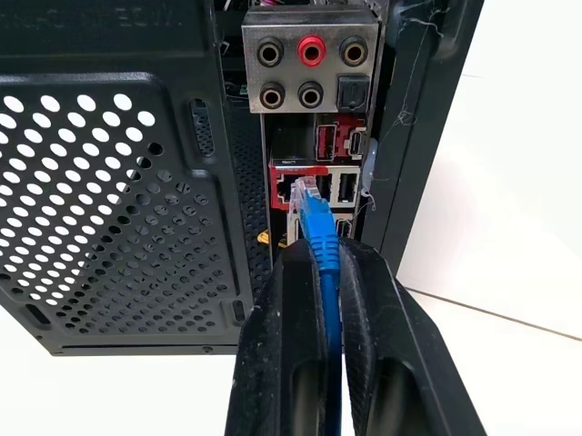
camera distance: the port at <286, 190> less than the point at <67, 310>?
Yes
How far away does the point at <60, 153> sit from the point where this was shot? Answer in inches. No need to be exact. Digits only.
5
Which one is deeper in the image, the plug at <307, 193> or the point at <335, 423>?
plug at <307, 193>
What's the distance to the point at <77, 218> from the camera position? Answer in inches. No need to be exact. Digits only.
5
